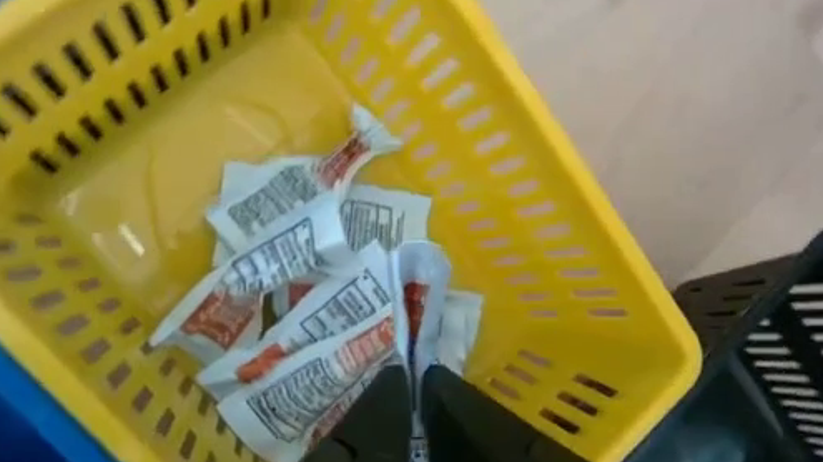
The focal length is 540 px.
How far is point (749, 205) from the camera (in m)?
0.203
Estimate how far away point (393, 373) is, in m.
0.101
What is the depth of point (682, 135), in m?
0.194
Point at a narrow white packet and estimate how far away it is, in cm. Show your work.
Location: (211, 324)
Edges: (183, 348), (338, 217)
Span in pixels = √((338 − 183)² + (348 − 217)²) = 203 px
True span ≈ 5.3 cm
Depth = focal length × true span / span in pixels = 540 × 5.3 / 203 = 14.1 cm
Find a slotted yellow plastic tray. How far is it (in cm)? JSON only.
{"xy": [30, 152], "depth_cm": 12.2}
